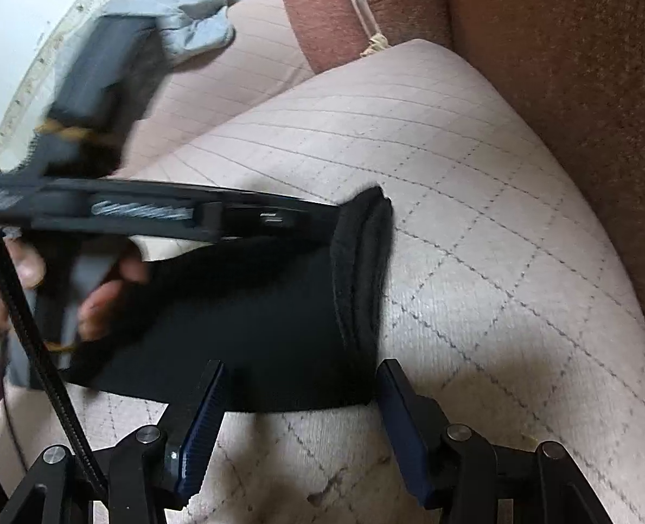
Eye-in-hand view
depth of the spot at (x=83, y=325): 134 millimetres
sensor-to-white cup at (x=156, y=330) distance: not visible
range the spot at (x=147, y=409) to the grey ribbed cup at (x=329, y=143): no grey ribbed cup in this image
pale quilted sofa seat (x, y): (x=485, y=235)
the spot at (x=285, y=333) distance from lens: 149 millimetres
